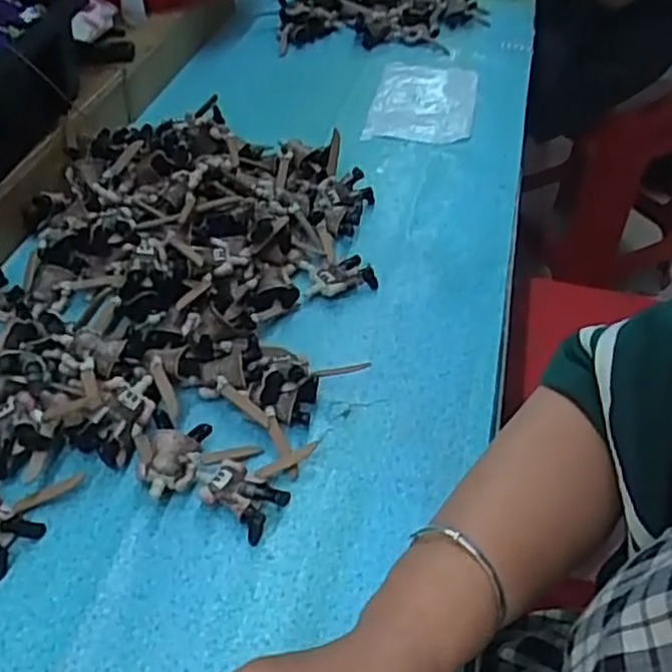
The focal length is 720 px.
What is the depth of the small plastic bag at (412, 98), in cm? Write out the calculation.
Edge pixels: (370, 106), (475, 106)
Real size ≈ 12.7 cm
Size in pixels = 475 - 370 = 105 px
Depth = focal length * real size / size in pixels = 720 * 12.7 / 105 = 87.1 cm
